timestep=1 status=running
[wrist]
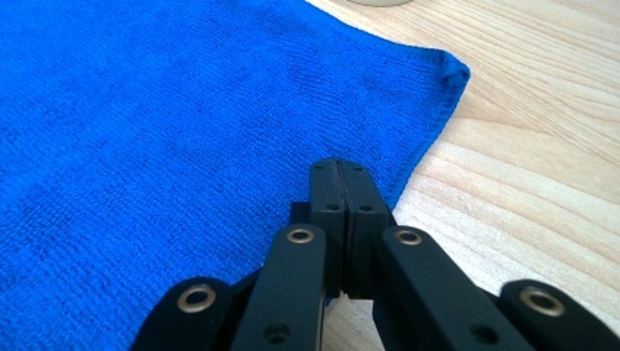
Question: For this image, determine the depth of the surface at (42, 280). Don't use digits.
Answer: eighty-six millimetres

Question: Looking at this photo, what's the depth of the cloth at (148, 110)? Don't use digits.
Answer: one hundred thirty-two millimetres

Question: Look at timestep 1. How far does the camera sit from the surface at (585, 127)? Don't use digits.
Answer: one hundred thirty-six millimetres

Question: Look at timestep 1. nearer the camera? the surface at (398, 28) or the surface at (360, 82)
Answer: the surface at (360, 82)

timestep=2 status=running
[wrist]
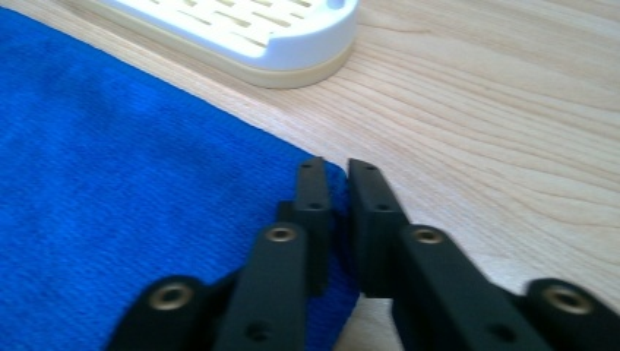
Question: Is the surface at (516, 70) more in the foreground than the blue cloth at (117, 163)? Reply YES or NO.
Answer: NO

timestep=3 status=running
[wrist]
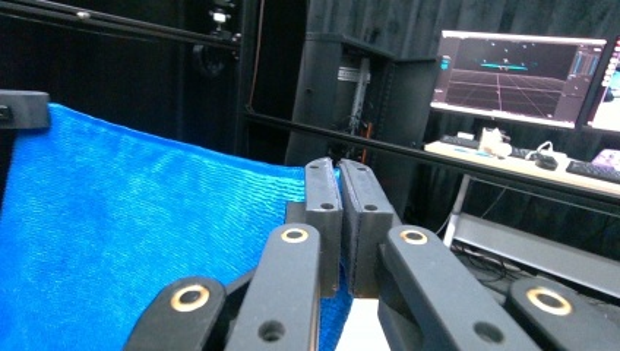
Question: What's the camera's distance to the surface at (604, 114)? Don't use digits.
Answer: one thousand two hundred nineteen millimetres

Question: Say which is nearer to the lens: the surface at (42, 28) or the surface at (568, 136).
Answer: the surface at (42, 28)

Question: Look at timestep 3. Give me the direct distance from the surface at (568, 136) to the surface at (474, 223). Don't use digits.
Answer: five hundred eighty-two millimetres

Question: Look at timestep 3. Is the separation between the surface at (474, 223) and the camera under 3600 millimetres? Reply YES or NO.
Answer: YES

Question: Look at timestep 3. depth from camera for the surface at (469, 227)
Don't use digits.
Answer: one thousand five hundred fifty-six millimetres

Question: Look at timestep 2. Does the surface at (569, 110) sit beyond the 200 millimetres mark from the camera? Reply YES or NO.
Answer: NO

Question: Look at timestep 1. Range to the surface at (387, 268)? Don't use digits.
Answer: sixty-seven millimetres

